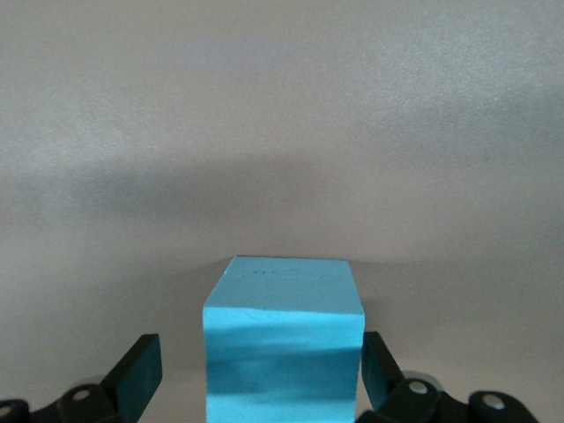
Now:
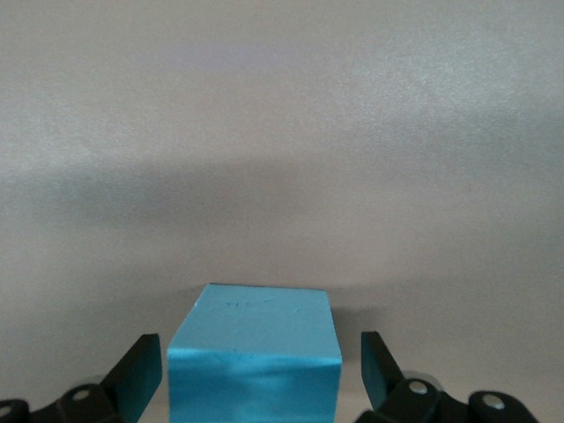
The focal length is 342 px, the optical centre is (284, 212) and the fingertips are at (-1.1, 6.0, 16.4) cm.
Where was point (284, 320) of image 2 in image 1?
[308, 284]
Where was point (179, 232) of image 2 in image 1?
[200, 217]
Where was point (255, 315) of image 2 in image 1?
[281, 281]
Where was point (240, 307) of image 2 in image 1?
[266, 274]
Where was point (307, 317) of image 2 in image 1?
[331, 282]
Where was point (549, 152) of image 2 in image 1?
out of view
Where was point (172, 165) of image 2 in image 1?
[185, 160]
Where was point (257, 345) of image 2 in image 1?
[285, 305]
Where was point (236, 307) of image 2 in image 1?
[263, 275]
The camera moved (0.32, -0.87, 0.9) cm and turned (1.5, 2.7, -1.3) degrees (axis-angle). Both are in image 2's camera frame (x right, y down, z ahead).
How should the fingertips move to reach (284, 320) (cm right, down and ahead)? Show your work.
Match in image 1: (308, 284)
Lens distortion: small
Without the rotation = (308, 284) rotated by (-1.5, -2.7, 1.3) degrees = (290, 294)
Shift in y = 294 - 320 = -26 px
Pixels from centre = 294 - 212 = 82 px
Depth = (focal length · move down - pixels from centre · move ahead) / shift = (342 · (-0.87) - 82 · 0.9) / (-26) = (-297.54 - 73.8) / (-26) = -371.34 / (-26) = 14.3 cm
Right of the camera = (x - centre x) · depth / focal length = (284 - 284) · 14.3 / 342 = 0.0 cm
Down from the camera = (y - centre y) · depth / focal length = (320 - 212) · 14.3 / 342 = 4.5 cm
Offset = (right, down, depth) - fingertips = (0.0, 4.5, 14.3) - (-1.1, 6.0, 16.4) = (1.1, -1.5, -2.1) cm
Between the fingers? maybe
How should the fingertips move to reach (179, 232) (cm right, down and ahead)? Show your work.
Match in image 1: (200, 217)
Lens distortion: small
Without the rotation = (200, 217) rotated by (-1.5, -2.7, 1.3) degrees = (182, 224)
Shift in y = 224 - 232 = -8 px, too small to triangulate
Estimated depth ≈ 16.7 cm
Right of the camera = (x - centre x) · depth / focal length = (179 - 284) · 16.7 / 342 = -5.1 cm
Down from the camera = (y - centre y) · depth / focal length = (232 - 212) · 16.7 / 342 = 1.0 cm
Offset = (right, down, depth) - fingertips = (-5.1, 1.0, 16.7) - (-1.1, 6.0, 16.4) = (-4.0, -5.0, 0.3) cm
Between the fingers? no
